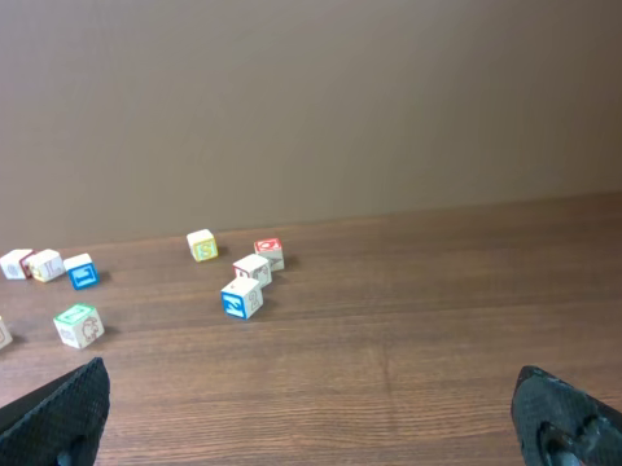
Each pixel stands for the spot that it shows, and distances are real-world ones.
distance from point (412, 288) to point (575, 199) is roughly 354 millimetres
Along the camera's viewing axis, point (406, 209) is 647 millimetres out.
Measured from the camera, the closer of point (412, 288) and point (288, 118) is point (412, 288).
From the viewpoint of this photo, point (575, 199) is 630 millimetres away.
